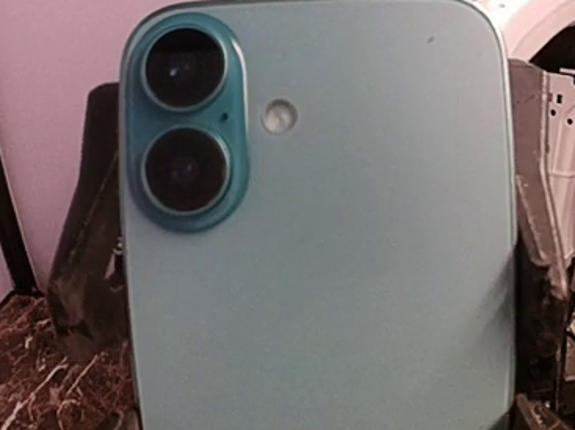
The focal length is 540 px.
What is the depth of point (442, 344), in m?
0.09
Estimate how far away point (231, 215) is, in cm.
9.0
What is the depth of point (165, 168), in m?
0.09
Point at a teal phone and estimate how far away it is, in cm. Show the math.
Pixel: (320, 230)
Edge pixels: (125, 264), (511, 258)
Apparent size = √((511 - 125)² + (264 - 258)²) = 386 px
Physical size ≈ 6.7 cm
Depth = focal length × physical size / apparent size = 540 × 6.7 / 386 = 9.4 cm
